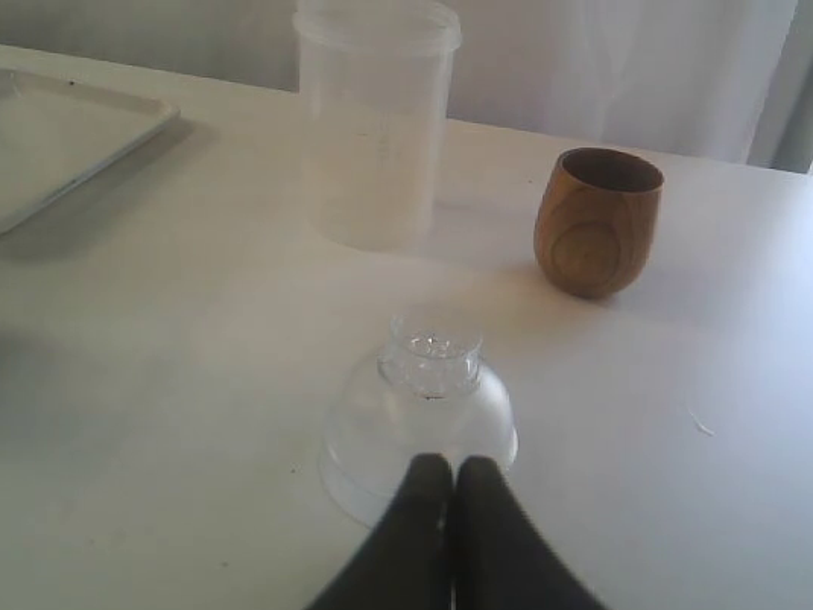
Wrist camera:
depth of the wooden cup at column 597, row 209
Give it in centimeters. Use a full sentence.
In this image, the depth of the wooden cup at column 597, row 209 is roughly 44.0 cm.
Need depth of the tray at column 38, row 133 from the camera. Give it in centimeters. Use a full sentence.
The distance from the camera to the tray at column 38, row 133 is 59.3 cm.
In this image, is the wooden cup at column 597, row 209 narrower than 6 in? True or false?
true
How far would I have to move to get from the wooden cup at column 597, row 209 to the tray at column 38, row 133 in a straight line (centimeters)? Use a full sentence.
From the wooden cup at column 597, row 209 to the tray at column 38, row 133 it is 44.4 cm.
